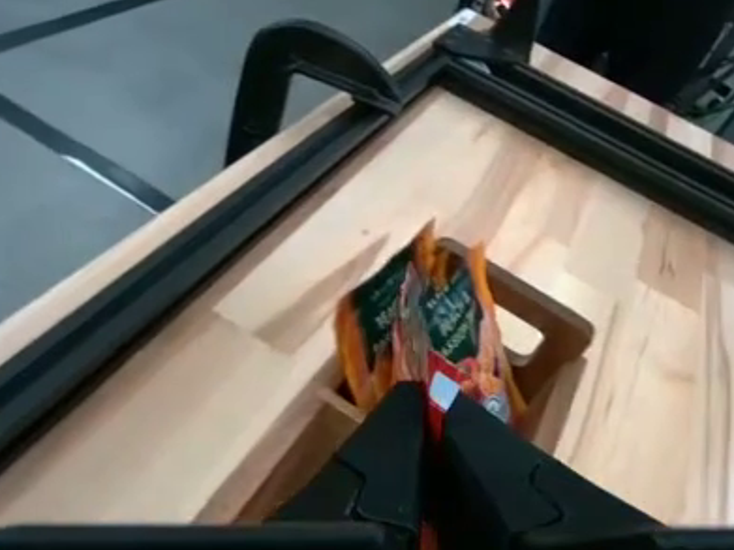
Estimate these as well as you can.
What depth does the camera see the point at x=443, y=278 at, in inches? About 8in.
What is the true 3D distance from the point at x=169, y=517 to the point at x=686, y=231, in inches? About 15in.
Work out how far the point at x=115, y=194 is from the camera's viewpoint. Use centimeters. About 150cm.
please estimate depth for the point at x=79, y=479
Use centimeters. About 19cm.
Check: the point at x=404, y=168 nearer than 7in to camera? No.
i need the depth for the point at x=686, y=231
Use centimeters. About 42cm.
